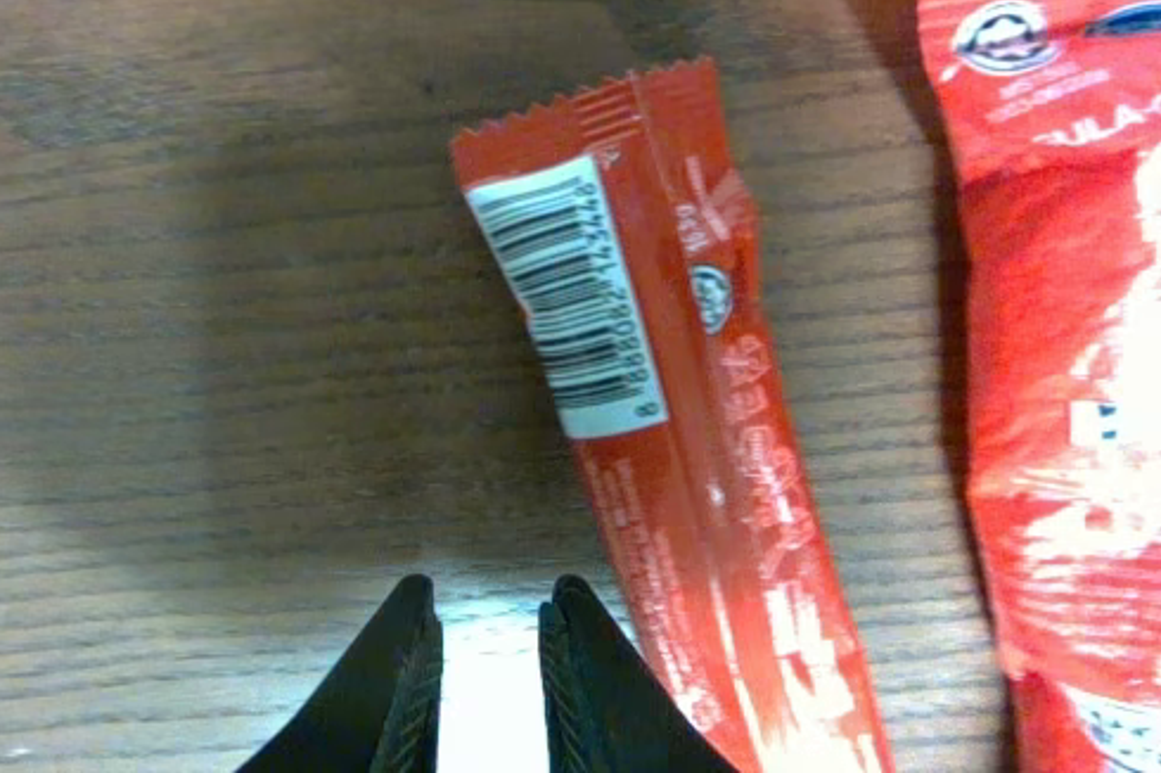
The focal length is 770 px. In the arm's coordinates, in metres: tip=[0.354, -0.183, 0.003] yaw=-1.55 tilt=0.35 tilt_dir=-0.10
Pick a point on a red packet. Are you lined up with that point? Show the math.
Red packet: at (603, 183)
Going straight down, the gripper lands at: (473, 578)
Gap right in the picture ≈ 0.014 m
Gap up in the picture ≈ 0.053 m
Picture right, in the arm's axes = (cos(yaw), sin(yaw)) = (cos(-1.55), sin(-1.55)) = (0.021, -1.000)
Picture up, in the arm's axes = (-sin(yaw), cos(yaw)) = (1.000, 0.021)
Move = gap right × picture right + gap up × picture up = 0.014 × (0.021, -1.000) + 0.053 × (1.000, 0.021) = (0.053, -0.013) m
New position = tip + move = (0.354, -0.183) + (0.053, -0.013) = (0.407, -0.196) m
Length of the move = √(0.053² + (-0.013)²) = 0.055 m
Lined up (within 0.02 m)? 0.055 ≥ 0.02, so no
